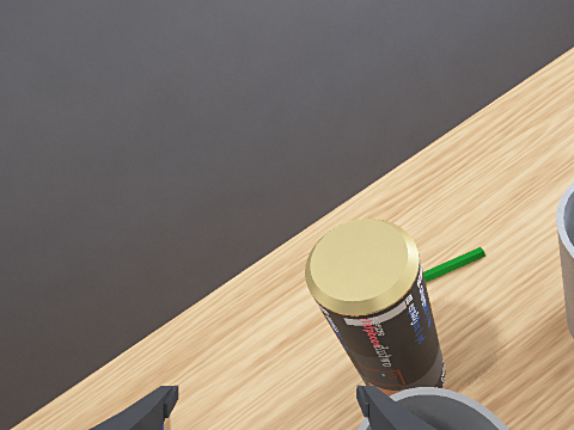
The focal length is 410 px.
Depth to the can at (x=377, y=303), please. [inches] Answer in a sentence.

The can at (x=377, y=303) sits about 6.8 inches away.

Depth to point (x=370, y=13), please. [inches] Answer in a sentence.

Point (x=370, y=13) sits about 24.0 inches away.

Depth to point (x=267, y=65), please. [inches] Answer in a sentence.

Point (x=267, y=65) sits about 22.9 inches away.

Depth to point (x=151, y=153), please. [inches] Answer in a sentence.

Point (x=151, y=153) sits about 22.6 inches away.

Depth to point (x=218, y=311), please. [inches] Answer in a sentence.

Point (x=218, y=311) sits about 14.6 inches away.

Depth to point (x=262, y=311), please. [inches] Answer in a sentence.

Point (x=262, y=311) sits about 13.9 inches away.

